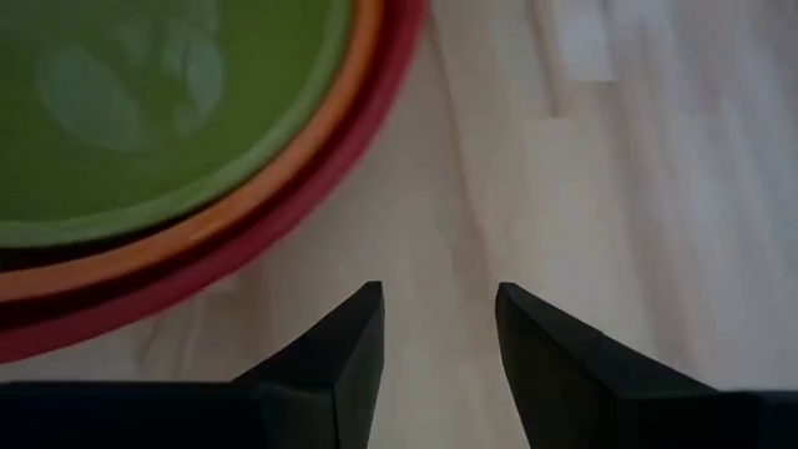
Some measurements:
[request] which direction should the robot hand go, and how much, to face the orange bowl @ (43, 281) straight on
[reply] Left by 10.5 centimeters; up by 0.5 centimeters
